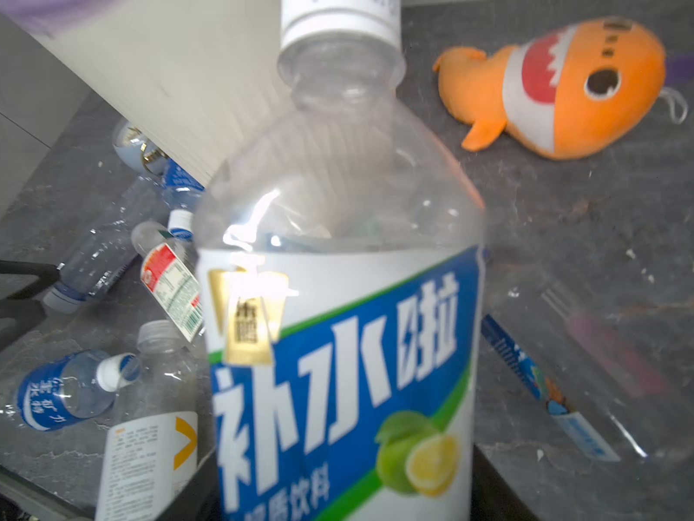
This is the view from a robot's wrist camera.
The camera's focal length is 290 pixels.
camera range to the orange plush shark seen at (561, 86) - 9.7 in
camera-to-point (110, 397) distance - 12.2 in
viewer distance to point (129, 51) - 5.5 in
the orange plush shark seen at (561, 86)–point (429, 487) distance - 12.3 in
